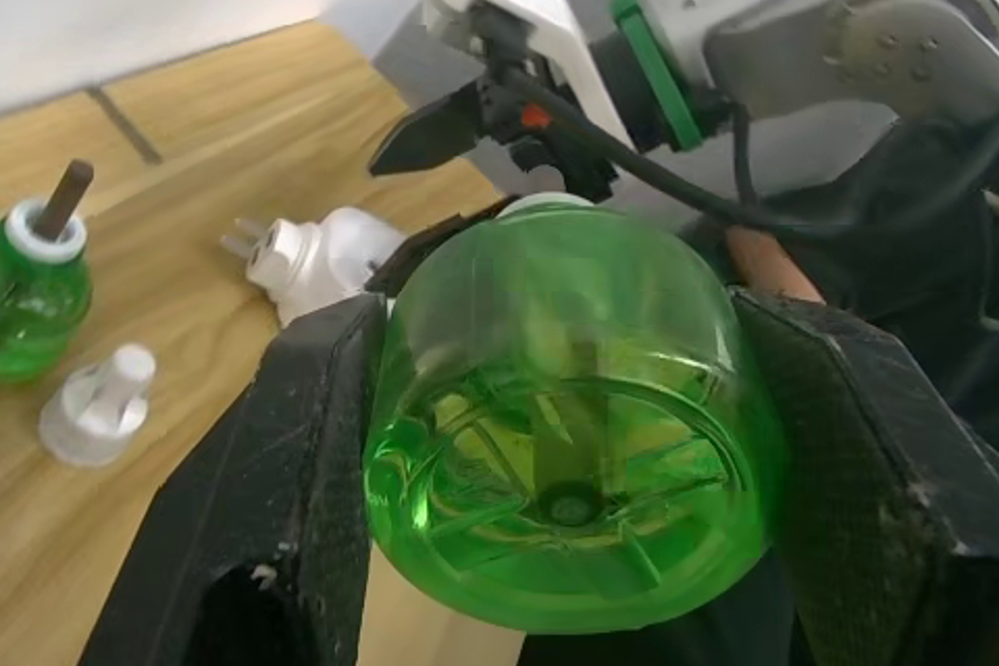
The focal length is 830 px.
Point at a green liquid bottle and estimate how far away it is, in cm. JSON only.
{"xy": [558, 383], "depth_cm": 7.7}
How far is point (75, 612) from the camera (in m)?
0.231
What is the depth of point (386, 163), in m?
0.322
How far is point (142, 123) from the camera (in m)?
0.375
